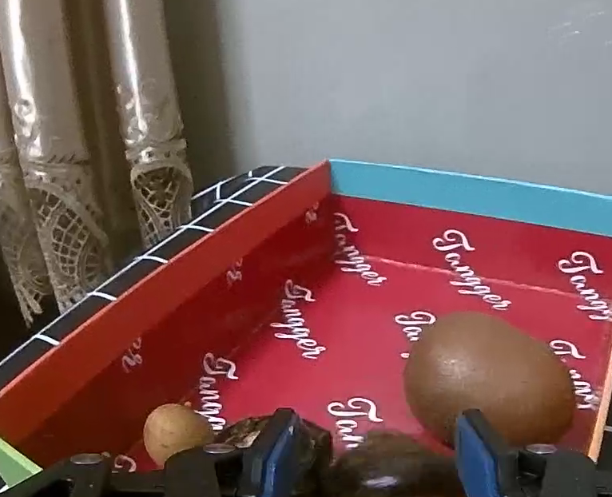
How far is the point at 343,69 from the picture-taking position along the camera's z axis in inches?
19.85

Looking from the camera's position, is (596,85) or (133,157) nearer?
(596,85)

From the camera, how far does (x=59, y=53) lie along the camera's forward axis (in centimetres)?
47.7

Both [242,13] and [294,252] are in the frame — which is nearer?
[294,252]

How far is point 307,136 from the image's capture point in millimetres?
550

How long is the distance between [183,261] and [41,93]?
0.327 m

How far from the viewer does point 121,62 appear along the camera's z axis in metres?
0.503

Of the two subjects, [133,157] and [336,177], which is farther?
[133,157]

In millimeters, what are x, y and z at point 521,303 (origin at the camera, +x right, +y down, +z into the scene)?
(107, 27, 285)

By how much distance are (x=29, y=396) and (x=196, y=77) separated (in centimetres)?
46.0

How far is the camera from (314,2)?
491mm

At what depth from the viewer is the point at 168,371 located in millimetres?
239

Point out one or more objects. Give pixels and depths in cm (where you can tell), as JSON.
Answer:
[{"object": "rough dark fruit", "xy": [300, 463]}, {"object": "brown kiwi-like fruit", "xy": [487, 379], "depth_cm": 18.1}, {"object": "dark brown fruit", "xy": [399, 495], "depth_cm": 15.7}, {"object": "small tan fruit", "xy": [176, 431], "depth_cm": 19.5}, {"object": "red box", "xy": [164, 304], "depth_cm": 23.6}]

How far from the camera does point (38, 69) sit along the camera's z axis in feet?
1.541

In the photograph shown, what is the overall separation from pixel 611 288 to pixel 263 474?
23.9cm

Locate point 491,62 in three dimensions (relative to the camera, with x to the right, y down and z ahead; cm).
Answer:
(14.2, -14.7, 43.6)

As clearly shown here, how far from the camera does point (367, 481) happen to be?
0.529 feet

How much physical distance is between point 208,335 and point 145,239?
339 millimetres
